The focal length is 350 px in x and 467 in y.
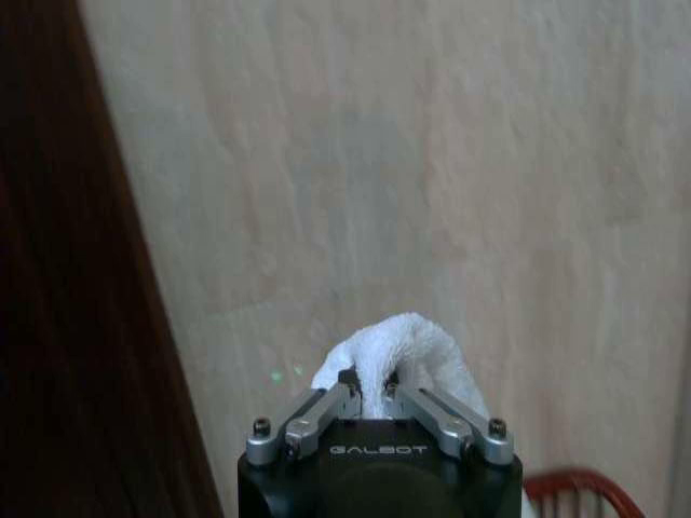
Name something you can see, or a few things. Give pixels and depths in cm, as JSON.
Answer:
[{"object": "towel", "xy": [416, 350], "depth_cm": 17.9}]

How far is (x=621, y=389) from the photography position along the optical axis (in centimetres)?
32.7

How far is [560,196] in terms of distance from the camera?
0.933ft

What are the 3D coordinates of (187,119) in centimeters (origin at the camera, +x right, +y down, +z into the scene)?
(-12.6, -8.6, 26.8)

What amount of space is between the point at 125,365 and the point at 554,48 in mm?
409

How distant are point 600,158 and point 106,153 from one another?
39.6 centimetres

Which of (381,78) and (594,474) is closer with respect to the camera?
(381,78)

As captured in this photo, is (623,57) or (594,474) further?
(594,474)

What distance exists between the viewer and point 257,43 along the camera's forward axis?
256 mm

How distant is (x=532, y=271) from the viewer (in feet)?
0.983

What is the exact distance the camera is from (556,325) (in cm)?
31.2

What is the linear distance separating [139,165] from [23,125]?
0.085 m

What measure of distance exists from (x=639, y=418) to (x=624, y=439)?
0.021m

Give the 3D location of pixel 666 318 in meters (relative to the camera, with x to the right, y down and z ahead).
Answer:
(0.282, 0.035, 0.309)

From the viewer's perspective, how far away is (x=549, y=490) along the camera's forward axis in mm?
346

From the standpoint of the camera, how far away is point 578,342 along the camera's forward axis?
0.316 m

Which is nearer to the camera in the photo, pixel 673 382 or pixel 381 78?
pixel 381 78

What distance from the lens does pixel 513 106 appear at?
0.268 meters
